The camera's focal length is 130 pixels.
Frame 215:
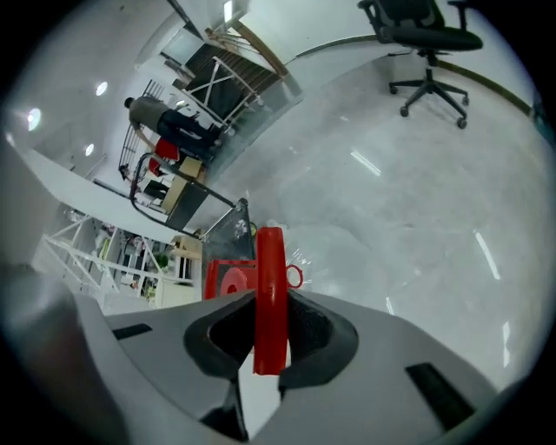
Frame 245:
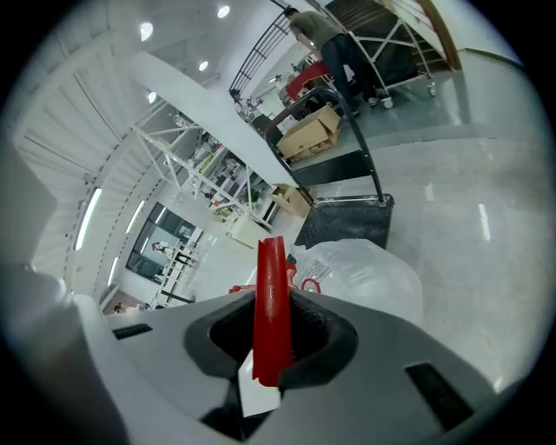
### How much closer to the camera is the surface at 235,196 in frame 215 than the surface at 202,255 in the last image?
115.1 inches

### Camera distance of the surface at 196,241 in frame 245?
217.4 inches

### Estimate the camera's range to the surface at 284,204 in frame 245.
53.1 inches

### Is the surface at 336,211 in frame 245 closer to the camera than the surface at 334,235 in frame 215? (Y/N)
N

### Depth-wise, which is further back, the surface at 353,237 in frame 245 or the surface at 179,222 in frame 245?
the surface at 179,222 in frame 245

